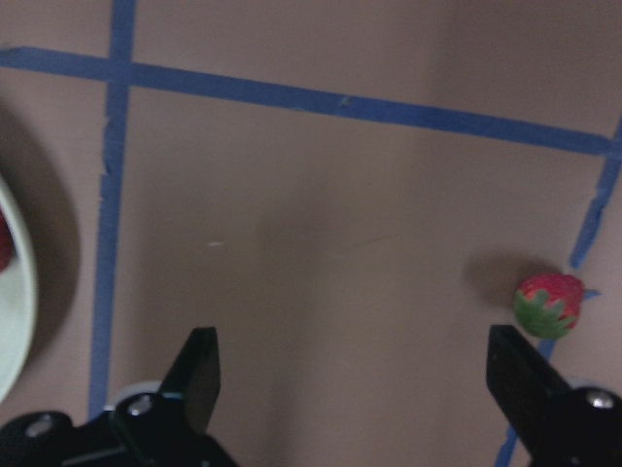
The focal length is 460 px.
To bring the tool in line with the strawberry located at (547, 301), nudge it right.
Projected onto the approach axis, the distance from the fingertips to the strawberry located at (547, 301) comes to 6.0 cm.
